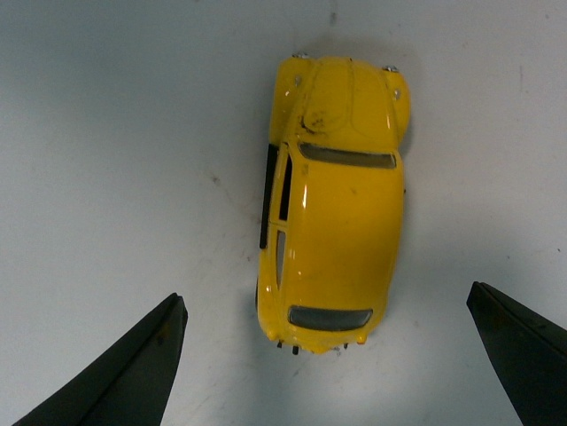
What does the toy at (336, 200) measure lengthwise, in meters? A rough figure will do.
0.09 m
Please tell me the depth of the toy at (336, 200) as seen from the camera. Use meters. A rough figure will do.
0.10 m
